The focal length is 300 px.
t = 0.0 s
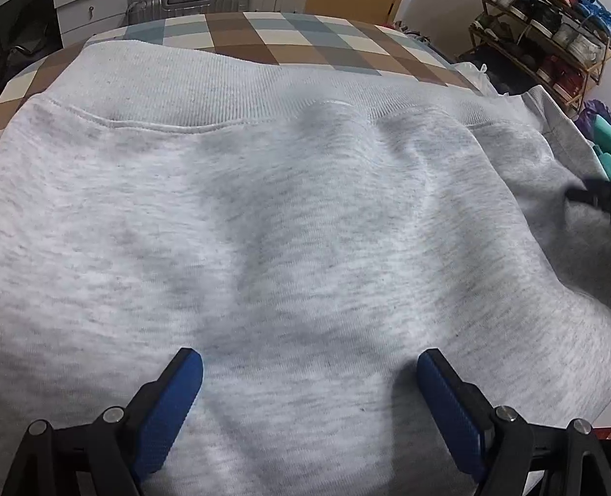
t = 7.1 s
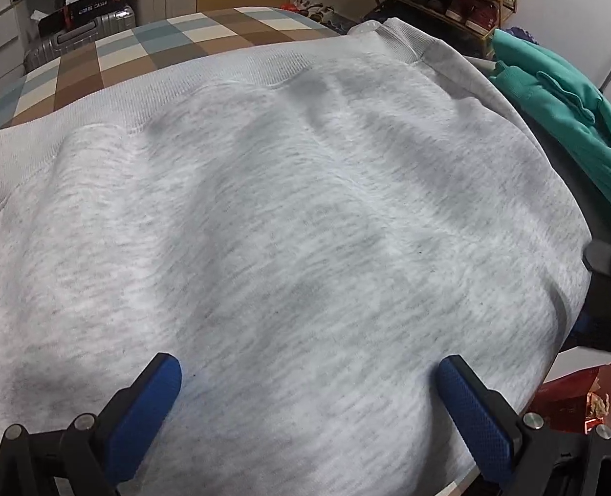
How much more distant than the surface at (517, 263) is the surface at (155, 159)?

0.8 inches

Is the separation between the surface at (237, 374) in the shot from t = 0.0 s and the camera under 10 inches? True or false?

True

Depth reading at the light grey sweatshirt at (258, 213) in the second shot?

4.5 inches

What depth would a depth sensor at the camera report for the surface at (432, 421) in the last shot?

3.5 inches

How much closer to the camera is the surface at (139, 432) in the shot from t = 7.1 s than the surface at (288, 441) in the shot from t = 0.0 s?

1.3 inches

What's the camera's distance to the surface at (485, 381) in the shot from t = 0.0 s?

4.4 inches

